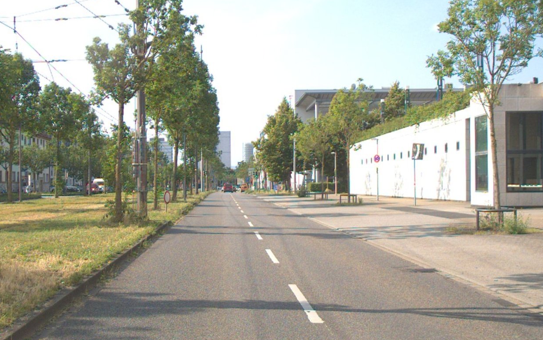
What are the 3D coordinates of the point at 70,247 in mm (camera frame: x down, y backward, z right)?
(1451, -13742, -3948)

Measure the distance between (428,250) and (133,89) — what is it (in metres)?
10.4

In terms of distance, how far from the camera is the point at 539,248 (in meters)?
15.9

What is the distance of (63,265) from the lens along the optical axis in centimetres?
1072

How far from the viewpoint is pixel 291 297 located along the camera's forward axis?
9509 millimetres

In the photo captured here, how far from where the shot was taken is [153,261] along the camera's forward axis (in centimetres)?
1339

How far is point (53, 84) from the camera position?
59.8m

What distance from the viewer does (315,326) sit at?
25.1 feet

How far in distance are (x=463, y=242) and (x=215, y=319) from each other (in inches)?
444

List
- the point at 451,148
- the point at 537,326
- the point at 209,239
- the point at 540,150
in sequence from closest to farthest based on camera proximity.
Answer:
the point at 537,326
the point at 209,239
the point at 540,150
the point at 451,148

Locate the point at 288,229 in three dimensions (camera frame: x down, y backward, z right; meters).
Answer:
(1.84, -23.11, 0.54)

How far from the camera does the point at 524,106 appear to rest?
34.1 m

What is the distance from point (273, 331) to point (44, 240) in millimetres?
9527

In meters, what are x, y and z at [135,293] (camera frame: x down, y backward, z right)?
(1.59, -9.48, -1.83)

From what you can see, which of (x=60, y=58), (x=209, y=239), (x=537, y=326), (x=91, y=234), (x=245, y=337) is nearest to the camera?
(x=245, y=337)

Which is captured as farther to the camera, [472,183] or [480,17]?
[472,183]

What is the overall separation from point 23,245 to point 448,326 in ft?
29.4

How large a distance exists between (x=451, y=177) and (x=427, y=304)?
39.8 metres

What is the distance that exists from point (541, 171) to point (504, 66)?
37.7ft

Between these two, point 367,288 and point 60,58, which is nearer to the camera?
point 367,288

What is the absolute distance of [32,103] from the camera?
49.0m

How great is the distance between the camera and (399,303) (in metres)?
9.29
